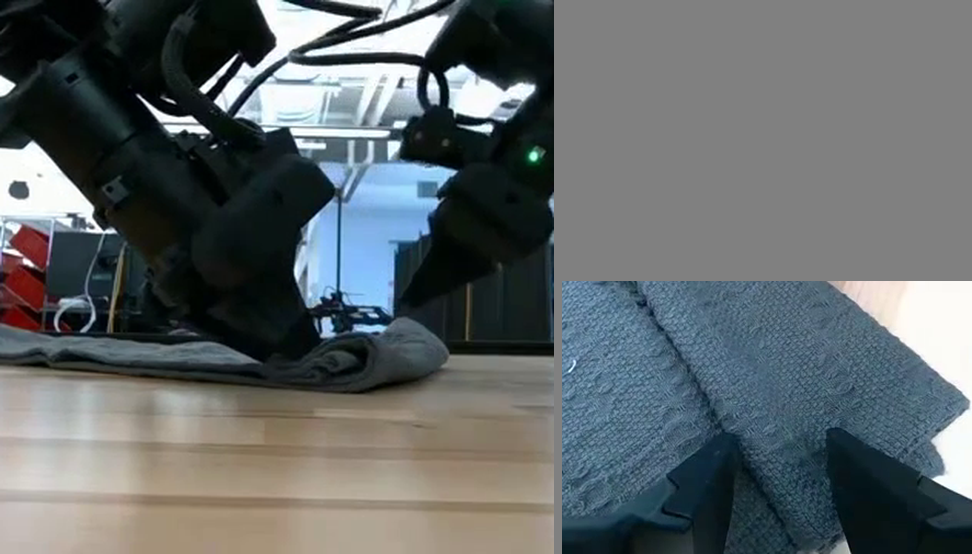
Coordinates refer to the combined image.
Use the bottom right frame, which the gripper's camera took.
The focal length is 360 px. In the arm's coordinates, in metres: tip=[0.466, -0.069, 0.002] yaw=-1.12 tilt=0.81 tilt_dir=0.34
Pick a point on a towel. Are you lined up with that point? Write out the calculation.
Towel: at (783, 451)
Spot straight below the gripper: (784, 451)
Error right in the image ≈ -0.001 m
Error up in the image ≈ 0.000 m
Image right, in the arm's axes = (cos(yaw), sin(yaw)) = (cos(-1.12), sin(-1.12)) = (0.436, -0.900)
Image up, in the arm's axes = (-sin(yaw), cos(yaw)) = (0.900, 0.436)
Move = error right × image right + error up × image up = -0.001 × (0.436, -0.900) + 0.000 × (0.900, 0.436) = (0.000, 0.001) m
Goal = tip + move = (0.466, -0.069) + (0.000, 0.001) = (0.466, -0.068) m
Length of the move = √(0.000² + 0.001²) = 0.001 m
Lined up (within 0.02 m)? 0.001 < 0.02, so yes
